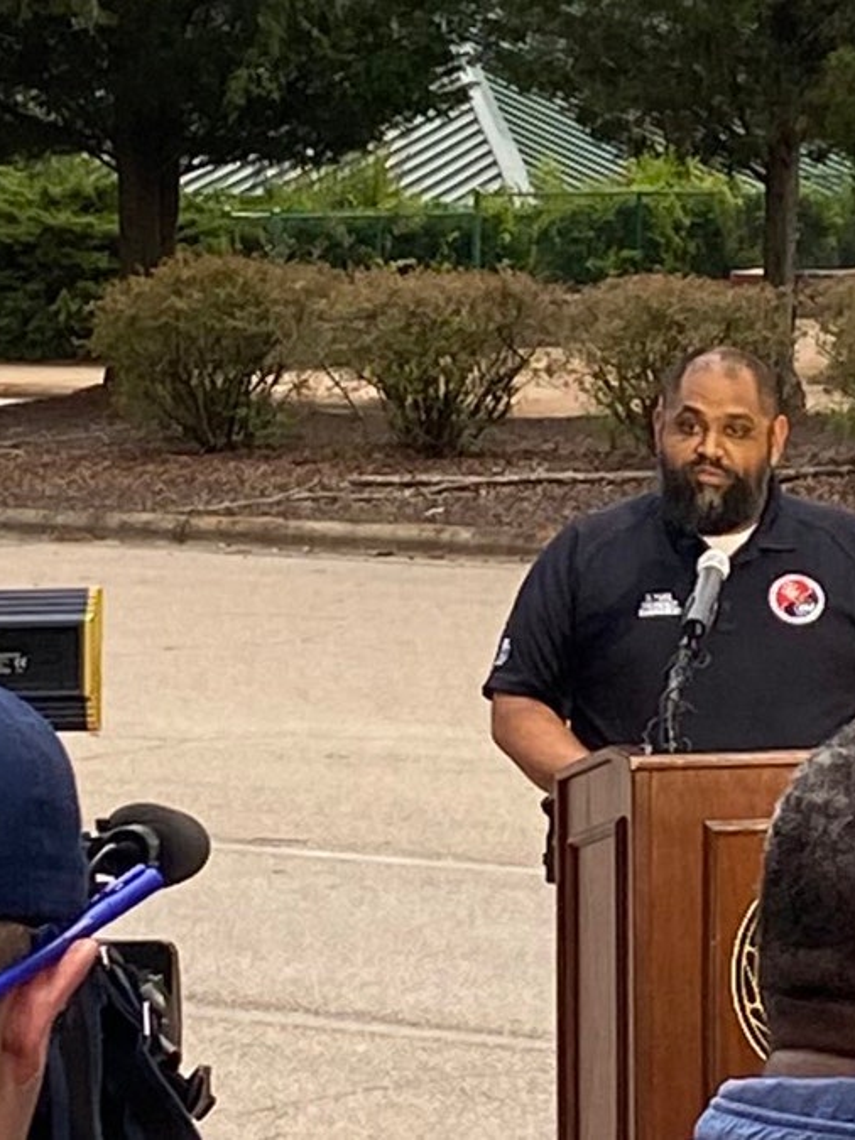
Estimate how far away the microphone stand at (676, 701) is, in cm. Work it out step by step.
Endpoints: (693, 634), (663, 751)
True size ≈ 20.0 cm
Size in pixels = √((693 − 663)² + (751 − 634)²) = 121 px
Focal length ≈ 2820 px
Distance from the camera = focal length × true size ÷ size in pixels = 2820 × 20.0 ÷ 121 = 466.1 cm
